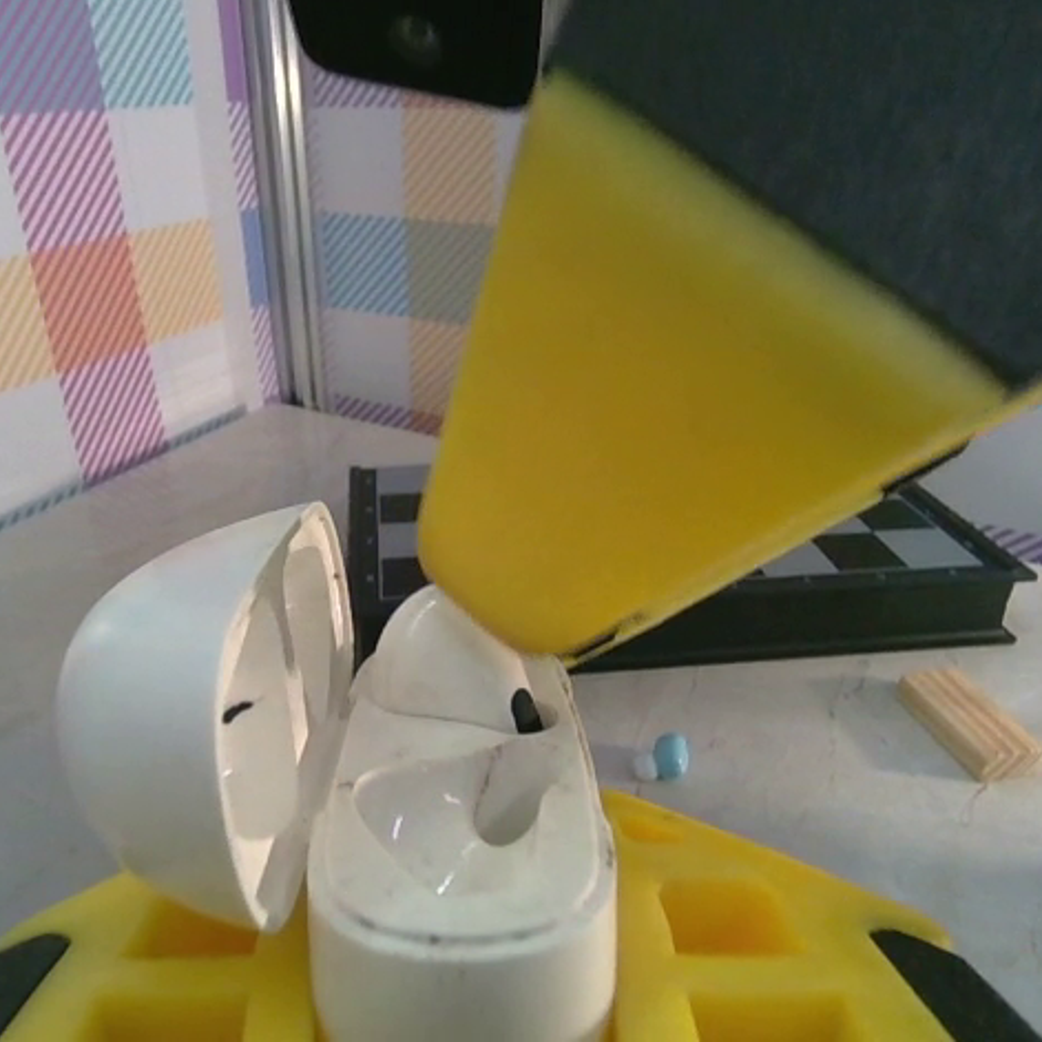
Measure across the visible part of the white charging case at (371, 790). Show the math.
Real size ≈ 4.2 cm
Endpoints: (123, 582), (611, 991)
Size in pixels = √((611 - 123)² + (991 - 582)²) = 637 px
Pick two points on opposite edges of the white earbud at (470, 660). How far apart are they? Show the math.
Real size ≈ 1.3 cm
Endpoints: (380, 644), (526, 670)
Size in pixels = √((526 - 380)² + (670 - 644)²) = 148 px
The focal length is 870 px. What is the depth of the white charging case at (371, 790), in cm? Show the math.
Depth = focal length × real size / size in pixels = 870 × 4.2 / 637 = 5.7 cm
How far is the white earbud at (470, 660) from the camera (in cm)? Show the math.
Depth = focal length × real size / size in pixels = 870 × 1.3 / 148 = 7.6 cm
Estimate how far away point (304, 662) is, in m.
0.07
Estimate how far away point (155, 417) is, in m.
0.73
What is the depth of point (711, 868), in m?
0.07
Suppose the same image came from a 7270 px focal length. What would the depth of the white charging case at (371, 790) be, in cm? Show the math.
Depth = focal length × real size / size in pixels = 7270 × 4.2 / 637 = 47.9 cm
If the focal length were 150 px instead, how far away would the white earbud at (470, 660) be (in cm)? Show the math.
Depth = focal length × real size / size in pixels = 150 × 1.3 / 148 = 1.3 cm
